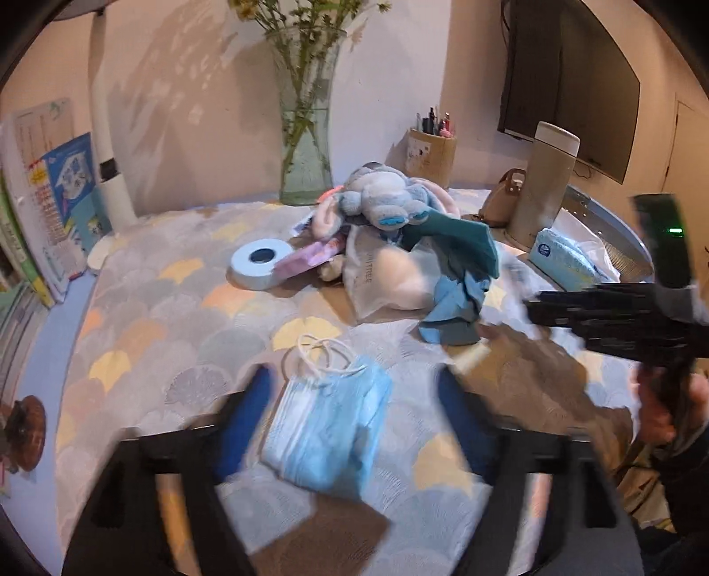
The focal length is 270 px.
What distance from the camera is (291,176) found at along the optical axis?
39.0cm

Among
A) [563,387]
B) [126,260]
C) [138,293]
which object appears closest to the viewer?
[563,387]

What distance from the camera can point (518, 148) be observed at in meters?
0.547

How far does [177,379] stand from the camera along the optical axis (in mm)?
173

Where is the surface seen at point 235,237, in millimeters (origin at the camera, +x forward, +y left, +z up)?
(320, 148, 75)

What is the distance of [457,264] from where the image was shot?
9.44 inches

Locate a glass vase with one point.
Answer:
(305, 146)

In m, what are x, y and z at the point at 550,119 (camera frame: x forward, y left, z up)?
(0.397, -0.452, 0.402)

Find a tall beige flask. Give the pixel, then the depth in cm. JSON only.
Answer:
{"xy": [545, 177], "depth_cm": 27.5}

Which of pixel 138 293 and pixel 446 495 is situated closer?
pixel 446 495

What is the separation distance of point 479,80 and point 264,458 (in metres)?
0.697

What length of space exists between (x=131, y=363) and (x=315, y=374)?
16.5 centimetres

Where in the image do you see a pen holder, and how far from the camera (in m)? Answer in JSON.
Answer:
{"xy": [432, 151], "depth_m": 0.413}

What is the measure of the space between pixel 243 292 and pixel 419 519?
23.8 cm

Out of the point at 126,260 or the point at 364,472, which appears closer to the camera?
the point at 364,472

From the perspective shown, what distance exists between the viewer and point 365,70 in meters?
0.350

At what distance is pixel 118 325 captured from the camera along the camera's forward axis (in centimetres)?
19.9

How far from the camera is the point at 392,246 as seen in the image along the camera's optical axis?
0.740 feet

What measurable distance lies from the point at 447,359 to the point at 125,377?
0.888 ft

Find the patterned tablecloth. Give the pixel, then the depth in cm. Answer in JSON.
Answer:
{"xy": [177, 332], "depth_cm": 20.5}

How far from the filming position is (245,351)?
0.654ft

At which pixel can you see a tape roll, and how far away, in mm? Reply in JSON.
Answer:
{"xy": [259, 262], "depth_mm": 264}

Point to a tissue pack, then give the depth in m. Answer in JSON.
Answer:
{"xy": [562, 257], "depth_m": 0.269}
